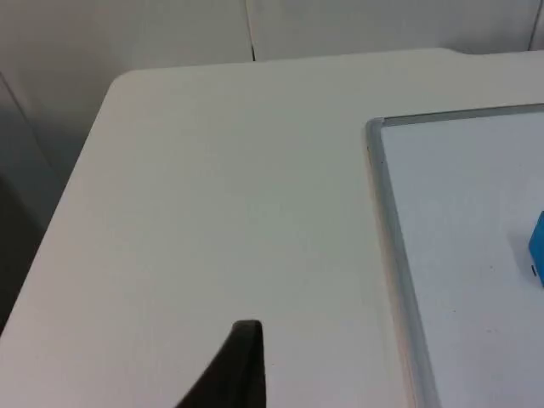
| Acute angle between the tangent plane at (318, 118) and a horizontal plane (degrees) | 0 degrees |
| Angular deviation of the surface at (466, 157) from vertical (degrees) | 89 degrees |
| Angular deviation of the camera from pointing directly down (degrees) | 45 degrees |
